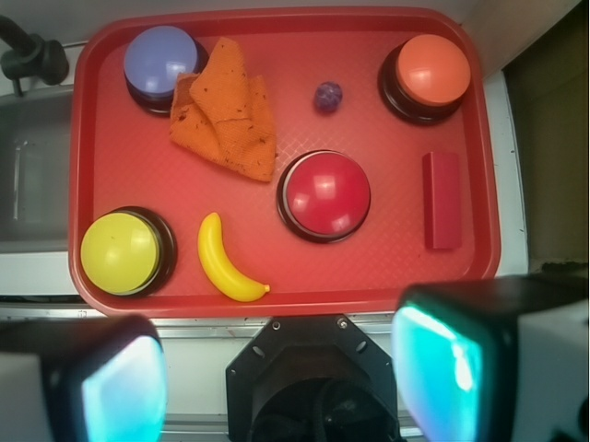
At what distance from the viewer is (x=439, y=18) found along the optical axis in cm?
29.5

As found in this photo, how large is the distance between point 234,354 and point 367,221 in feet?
0.586

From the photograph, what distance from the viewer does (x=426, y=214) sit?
0.289 meters

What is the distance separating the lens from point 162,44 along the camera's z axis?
27.7 cm

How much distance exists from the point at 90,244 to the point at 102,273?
1.04 inches

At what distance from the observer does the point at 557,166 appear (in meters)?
0.270

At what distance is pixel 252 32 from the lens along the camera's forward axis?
309mm

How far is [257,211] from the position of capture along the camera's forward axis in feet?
0.957

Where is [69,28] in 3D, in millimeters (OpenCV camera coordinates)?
(-227, -213, 298)

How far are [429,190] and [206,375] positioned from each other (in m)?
0.274

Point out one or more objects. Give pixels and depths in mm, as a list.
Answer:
- red tray (369, 277): 288 mm
- pale purple button (161, 58): 275 mm
- tiny dark purple ball (327, 98): 278 mm

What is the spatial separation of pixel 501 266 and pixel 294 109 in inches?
10.44

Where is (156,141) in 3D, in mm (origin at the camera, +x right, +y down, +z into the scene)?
(-122, -83, 296)

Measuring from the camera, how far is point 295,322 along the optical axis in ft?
0.871

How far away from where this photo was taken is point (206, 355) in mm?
282
